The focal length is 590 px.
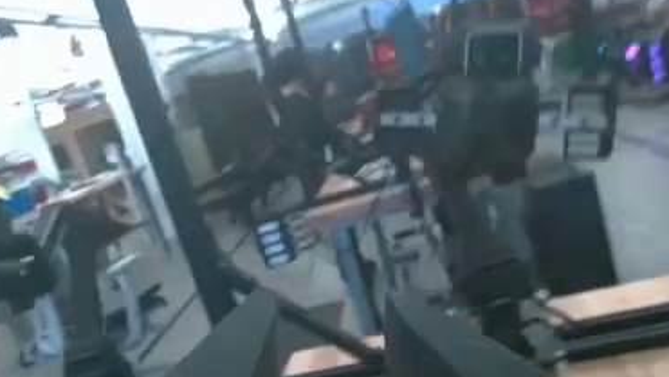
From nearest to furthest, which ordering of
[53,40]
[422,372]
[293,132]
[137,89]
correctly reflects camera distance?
[422,372], [137,89], [293,132], [53,40]

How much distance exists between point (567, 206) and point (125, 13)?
2086 mm

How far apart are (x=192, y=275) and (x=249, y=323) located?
712 millimetres

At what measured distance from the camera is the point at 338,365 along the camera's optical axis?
0.873 meters

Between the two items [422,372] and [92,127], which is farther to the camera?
[92,127]

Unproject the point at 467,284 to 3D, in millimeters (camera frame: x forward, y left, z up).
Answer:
(736, -163, -119)

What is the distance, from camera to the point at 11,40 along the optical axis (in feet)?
12.660

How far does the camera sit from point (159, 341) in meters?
3.202

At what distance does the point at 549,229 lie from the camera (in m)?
2.388

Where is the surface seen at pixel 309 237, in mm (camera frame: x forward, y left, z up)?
(2130, 97, -179)

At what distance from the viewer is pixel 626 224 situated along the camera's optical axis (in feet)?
10.475

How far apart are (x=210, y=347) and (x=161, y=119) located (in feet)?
2.299

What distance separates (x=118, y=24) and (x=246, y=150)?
64.09 inches

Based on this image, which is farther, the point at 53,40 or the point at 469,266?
the point at 53,40

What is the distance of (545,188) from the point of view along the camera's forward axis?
240.6 cm

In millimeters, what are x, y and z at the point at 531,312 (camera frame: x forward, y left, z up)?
(758, -247, -159)

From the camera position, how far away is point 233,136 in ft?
7.870

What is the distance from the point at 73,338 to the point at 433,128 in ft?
2.008

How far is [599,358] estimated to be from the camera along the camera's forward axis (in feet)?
2.467

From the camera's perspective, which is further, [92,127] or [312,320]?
[92,127]

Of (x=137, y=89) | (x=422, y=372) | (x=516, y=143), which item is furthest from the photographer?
(x=137, y=89)

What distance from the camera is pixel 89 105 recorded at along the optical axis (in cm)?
409.8

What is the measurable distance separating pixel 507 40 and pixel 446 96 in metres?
0.067
